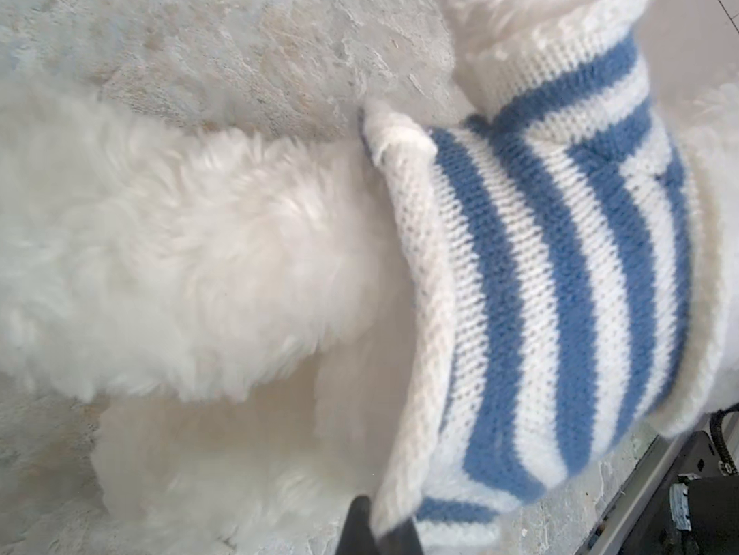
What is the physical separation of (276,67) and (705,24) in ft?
1.84

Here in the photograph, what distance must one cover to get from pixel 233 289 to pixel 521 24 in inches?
3.05

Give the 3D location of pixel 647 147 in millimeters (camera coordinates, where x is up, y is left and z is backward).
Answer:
(27, -62, -99)

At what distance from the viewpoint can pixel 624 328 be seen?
9.8 centimetres

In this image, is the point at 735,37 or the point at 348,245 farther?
the point at 735,37

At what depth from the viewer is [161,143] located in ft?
0.30

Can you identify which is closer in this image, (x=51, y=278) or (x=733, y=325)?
(x=51, y=278)

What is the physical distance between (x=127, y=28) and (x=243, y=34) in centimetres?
7.6

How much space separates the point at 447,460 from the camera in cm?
8.8

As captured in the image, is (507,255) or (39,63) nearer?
(507,255)

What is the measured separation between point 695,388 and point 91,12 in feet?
1.05

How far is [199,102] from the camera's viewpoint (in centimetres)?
27.4

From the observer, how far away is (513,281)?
0.09m

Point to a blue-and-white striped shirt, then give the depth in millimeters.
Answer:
(545, 282), 89 millimeters

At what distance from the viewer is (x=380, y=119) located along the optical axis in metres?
0.09

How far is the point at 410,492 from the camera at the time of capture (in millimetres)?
80

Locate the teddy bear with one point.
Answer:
[141,246]

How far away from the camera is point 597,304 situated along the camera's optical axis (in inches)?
3.69

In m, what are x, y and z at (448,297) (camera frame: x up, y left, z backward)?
(-0.003, -0.014, -0.079)
